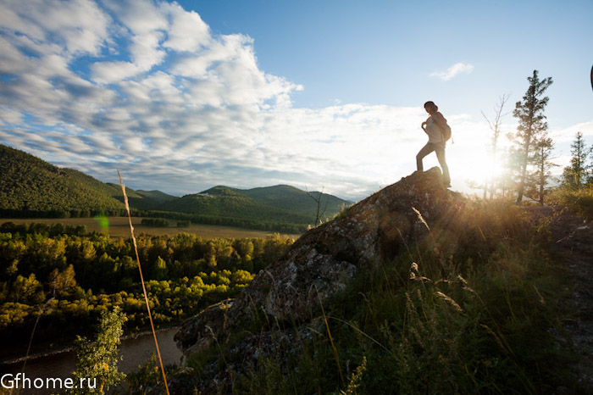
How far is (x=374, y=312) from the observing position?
4.08 m

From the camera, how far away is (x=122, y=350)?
44.3m

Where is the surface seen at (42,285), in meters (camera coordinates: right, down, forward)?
(-58.47, 20.21, 57.72)

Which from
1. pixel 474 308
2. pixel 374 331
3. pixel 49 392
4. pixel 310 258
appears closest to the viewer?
pixel 474 308

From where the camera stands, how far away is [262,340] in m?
5.10

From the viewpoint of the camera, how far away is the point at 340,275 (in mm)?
5953

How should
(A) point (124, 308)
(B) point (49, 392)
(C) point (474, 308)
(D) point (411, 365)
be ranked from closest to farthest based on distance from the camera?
1. (D) point (411, 365)
2. (C) point (474, 308)
3. (B) point (49, 392)
4. (A) point (124, 308)

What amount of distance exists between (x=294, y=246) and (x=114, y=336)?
2249 cm

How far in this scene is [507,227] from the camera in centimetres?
633

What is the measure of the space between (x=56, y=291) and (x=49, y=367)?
76.4 ft

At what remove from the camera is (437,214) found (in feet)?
24.1

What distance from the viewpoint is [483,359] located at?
2502 millimetres

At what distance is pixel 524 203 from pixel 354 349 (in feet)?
50.2

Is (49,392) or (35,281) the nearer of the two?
(49,392)

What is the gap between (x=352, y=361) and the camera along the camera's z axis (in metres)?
3.22

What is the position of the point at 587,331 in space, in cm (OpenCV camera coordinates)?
(363, 166, 312)

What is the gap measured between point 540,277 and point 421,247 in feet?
7.75

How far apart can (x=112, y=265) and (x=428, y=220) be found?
85.9m

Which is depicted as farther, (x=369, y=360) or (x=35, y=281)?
(x=35, y=281)

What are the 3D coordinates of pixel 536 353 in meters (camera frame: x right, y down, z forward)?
(2.51, 1.63, 2.62)

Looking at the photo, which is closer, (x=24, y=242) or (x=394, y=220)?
(x=394, y=220)

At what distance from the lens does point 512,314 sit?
295 centimetres

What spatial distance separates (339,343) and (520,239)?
524cm
